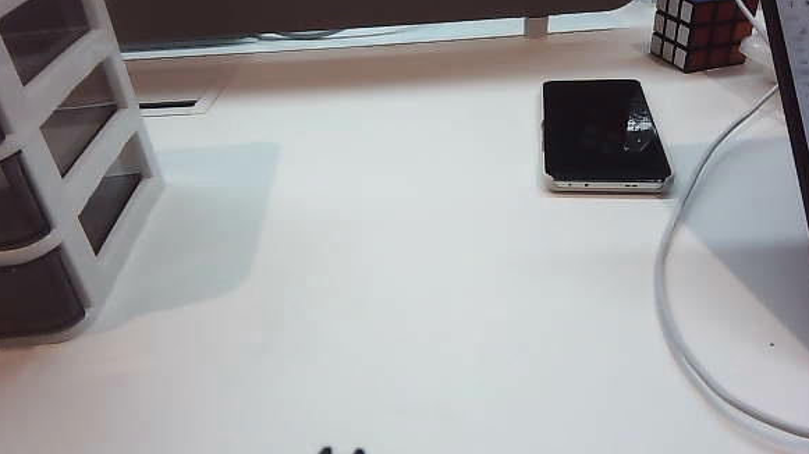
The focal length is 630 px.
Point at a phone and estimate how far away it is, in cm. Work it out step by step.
Location: (602, 134)
Edge pixels: (542, 137), (659, 137)
Apparent size = 659 − 542 = 117 px
True size ≈ 7.6 cm
Depth = focal length × true size ÷ apparent size = 630 × 7.6 ÷ 117 = 40.9 cm
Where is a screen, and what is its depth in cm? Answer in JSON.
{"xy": [799, 78], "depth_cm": 27.9}
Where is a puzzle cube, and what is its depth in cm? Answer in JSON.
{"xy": [703, 22], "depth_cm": 50.9}
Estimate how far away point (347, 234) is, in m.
0.377
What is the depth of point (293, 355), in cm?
29.8
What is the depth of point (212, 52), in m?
0.674
